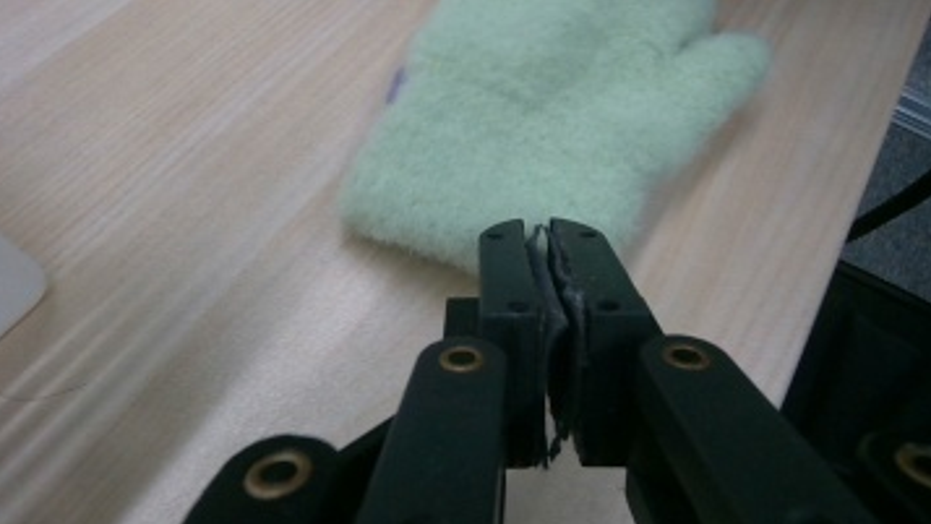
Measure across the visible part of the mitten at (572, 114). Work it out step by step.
Real span ≈ 6.8 cm
Endpoints: (415, 36), (678, 168)
Span in pixels = √((678 − 415)² + (168 − 36)²) = 294 px
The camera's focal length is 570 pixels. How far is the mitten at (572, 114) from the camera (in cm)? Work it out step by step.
Depth = focal length × real span ÷ span in pixels = 570 × 6.8 ÷ 294 = 13.2 cm
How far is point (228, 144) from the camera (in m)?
0.135
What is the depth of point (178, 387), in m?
0.109
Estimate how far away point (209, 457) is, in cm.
10.4
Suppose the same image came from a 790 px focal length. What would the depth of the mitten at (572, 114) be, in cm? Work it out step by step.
Depth = focal length × real span ÷ span in pixels = 790 × 6.8 ÷ 294 = 18.3 cm
